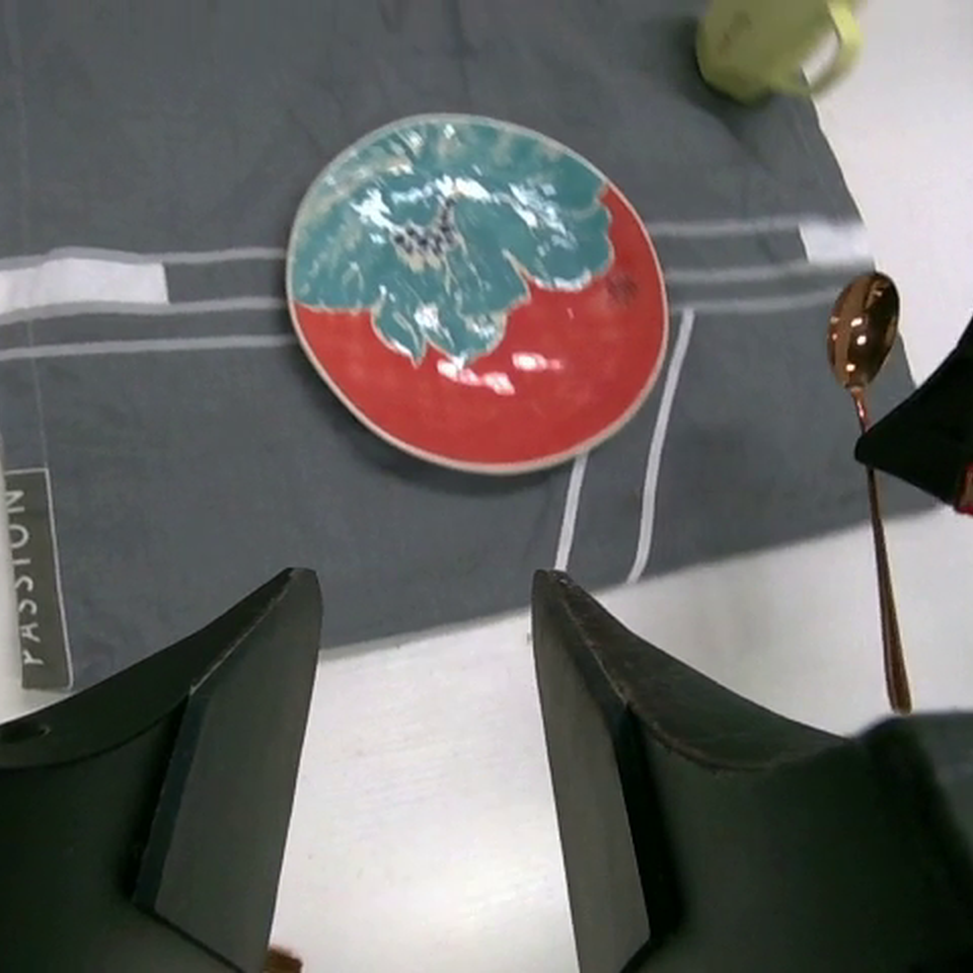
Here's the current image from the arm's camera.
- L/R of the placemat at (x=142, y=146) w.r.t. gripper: left
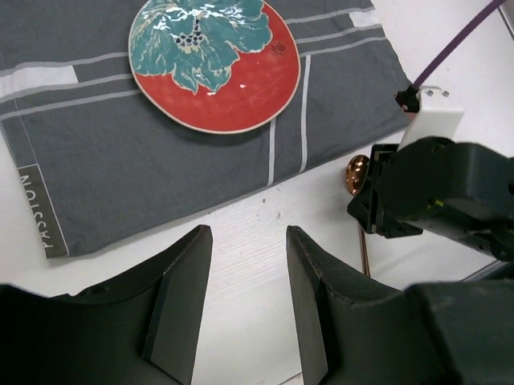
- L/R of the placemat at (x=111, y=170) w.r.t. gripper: left
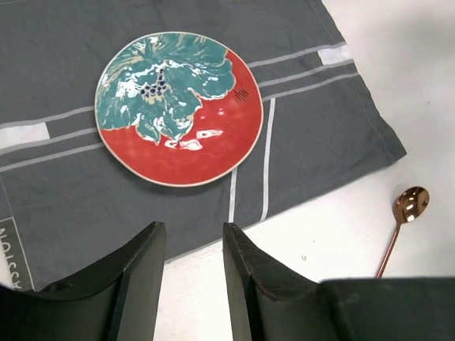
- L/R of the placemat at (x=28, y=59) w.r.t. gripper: left
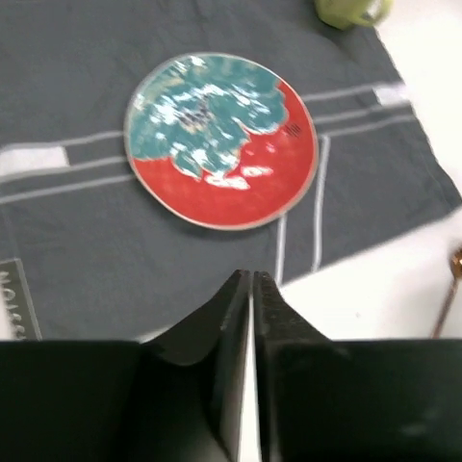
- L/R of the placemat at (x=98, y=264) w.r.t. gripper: left
